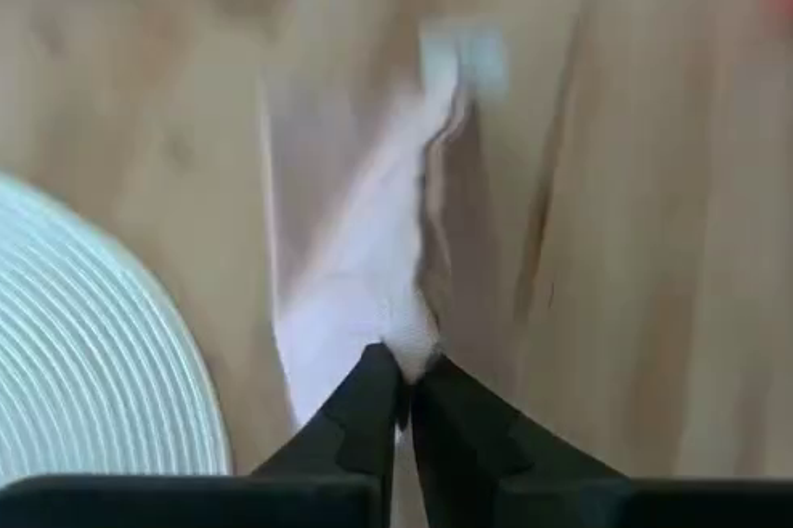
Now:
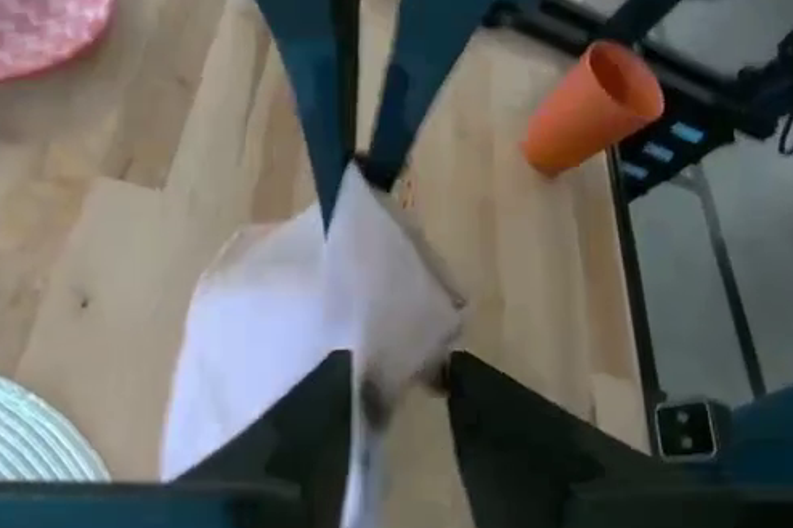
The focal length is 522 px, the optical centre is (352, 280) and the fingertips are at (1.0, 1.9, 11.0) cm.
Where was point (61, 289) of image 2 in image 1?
[159, 141]
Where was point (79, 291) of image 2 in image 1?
[177, 144]
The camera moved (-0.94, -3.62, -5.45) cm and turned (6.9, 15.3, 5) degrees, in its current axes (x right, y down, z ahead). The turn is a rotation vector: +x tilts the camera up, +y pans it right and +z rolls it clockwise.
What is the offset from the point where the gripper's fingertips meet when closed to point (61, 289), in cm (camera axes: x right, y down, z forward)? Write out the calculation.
Same point in image 1: (159, 141)
Lens distortion: small
Corrected for the turn = (159, 141) rotated by (-6.9, -15.3, -5) degrees = (-25, 217)
Shift in x = -25 - 61 = -86 px
Pixels from centre = -25 - 352 = -377 px
Depth = (focal length * move right - pixels from centre * move ahead) / shift = (522 * (-0.94) - (-377) * (-5.45)) / (-86) = (-490.68 - 2054.65) / (-86) = -2545.33 / (-86) = 29.6 cm
Right of the camera ~ -16.7 cm
Down from the camera ~ 0.5 cm
Offset = (right, down, depth) - fingertips = (-16.7, 0.5, 29.6) - (1.0, 1.9, 11.0) = (-17.7, -1.4, 18.6) cm
If I closed now, would that point be between the fingertips? no
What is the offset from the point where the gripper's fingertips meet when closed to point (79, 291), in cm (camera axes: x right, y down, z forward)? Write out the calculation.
Same point in image 1: (177, 144)
Lens distortion: small
Corrected for the turn = (177, 144) rotated by (-6.9, -15.3, -5) degrees = (-1, 219)
Shift in x = -1 - 79 = -80 px
Pixels from centre = -1 - 352 = -353 px
Depth = (focal length * move right - pixels from centre * move ahead) / shift = (522 * (-0.94) - (-353) * (-5.45)) / (-80) = (-490.68 - 1923.85) / (-80) = -2414.53 / (-80) = 30.2 cm
Right of the camera ~ -16.0 cm
Down from the camera ~ 0.6 cm
Offset = (right, down, depth) - fingertips = (-16.0, 0.6, 30.2) - (1.0, 1.9, 11.0) = (-17.0, -1.3, 19.2) cm
If I closed now, would that point be between the fingertips? no
